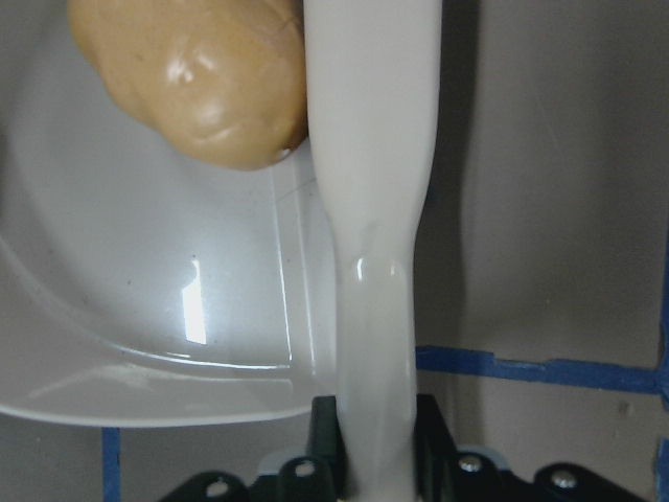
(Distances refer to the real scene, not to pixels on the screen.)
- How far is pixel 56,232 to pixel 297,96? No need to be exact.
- Approximately 14 centimeters
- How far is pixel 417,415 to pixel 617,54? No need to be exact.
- Approximately 15 centimeters
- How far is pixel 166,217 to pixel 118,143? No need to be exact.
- Approximately 4 centimeters
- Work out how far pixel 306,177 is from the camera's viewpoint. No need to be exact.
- Approximately 20 centimeters
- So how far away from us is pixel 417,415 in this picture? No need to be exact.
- Approximately 14 centimeters
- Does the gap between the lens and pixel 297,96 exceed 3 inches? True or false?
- True
